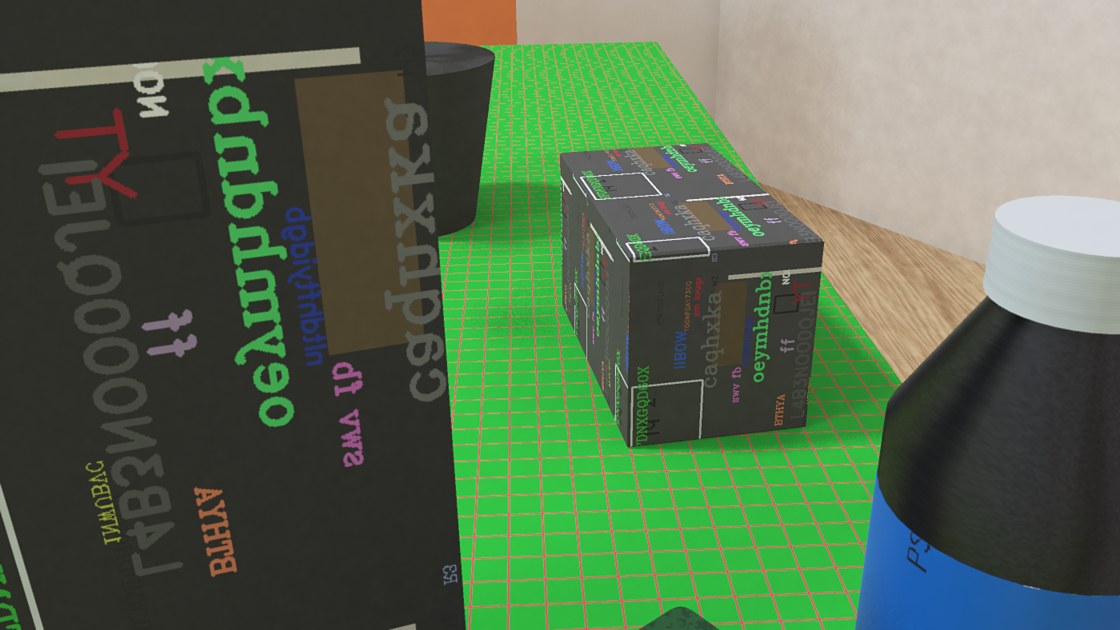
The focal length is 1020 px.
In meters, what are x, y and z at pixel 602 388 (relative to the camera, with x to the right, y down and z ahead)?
(0.016, 0.028, 0.390)

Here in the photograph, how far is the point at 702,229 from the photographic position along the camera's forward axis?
345 mm

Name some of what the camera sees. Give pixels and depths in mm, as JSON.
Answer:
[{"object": "box", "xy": [688, 293], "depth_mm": 334}]

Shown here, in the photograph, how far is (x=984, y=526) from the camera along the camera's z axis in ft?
0.553

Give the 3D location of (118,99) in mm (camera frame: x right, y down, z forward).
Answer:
(-66, -32, 151)

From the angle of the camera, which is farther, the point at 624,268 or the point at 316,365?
the point at 624,268

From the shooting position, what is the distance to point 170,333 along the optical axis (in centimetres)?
16.8

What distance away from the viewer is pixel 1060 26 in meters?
2.554

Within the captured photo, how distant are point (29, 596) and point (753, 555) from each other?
196 millimetres

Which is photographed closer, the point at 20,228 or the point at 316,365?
the point at 20,228

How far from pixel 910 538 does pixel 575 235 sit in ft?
0.820

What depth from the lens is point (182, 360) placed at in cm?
17.0

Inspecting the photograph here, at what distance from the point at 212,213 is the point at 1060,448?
0.141 m

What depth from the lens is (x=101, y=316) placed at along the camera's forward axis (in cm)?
16.3

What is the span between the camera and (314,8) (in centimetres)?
15.5

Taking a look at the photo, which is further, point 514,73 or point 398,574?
point 514,73

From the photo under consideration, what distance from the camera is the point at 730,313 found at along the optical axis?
1.116 feet

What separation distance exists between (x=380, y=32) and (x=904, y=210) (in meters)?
3.161
